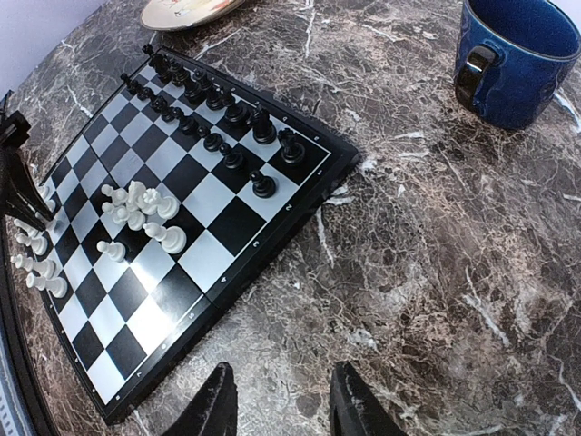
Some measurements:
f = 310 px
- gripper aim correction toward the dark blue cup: 15.0 centimetres to the right and 10.3 centimetres up
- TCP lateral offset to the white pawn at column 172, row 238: 7.7 centimetres to the left
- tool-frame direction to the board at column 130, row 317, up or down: Down
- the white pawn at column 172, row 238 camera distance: 20.8 centimetres
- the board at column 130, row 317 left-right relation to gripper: Left
